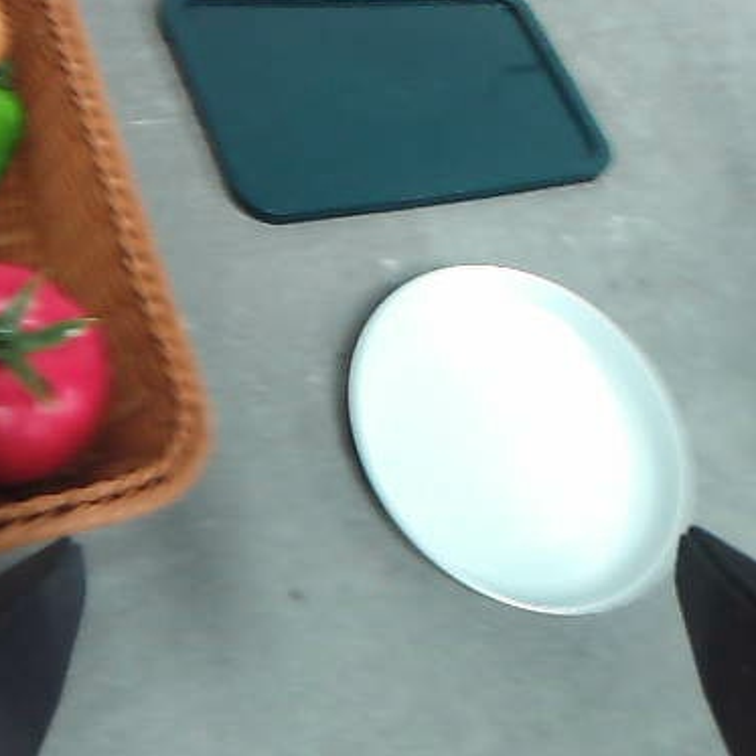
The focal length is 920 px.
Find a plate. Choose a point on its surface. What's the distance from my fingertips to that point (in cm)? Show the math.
Where the fingertips would meet: at (391, 558), depth ≈ 12.3 cm
Plate: at (519, 436), depth ≈ 47.6 cm
Ahead = object depth - fingertip depth = 47.6 - 12.3 = 35.3 cm
Right of the fingertips ≈ 6.9 cm
Down from the fingertips ≈ 2.2 cm
Distance = √(ahead² + right² + down²) = √(35.3² + 6.9² + 2.2²) = 36.0 cm
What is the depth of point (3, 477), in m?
0.324
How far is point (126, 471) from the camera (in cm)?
34.4
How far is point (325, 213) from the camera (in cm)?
49.9
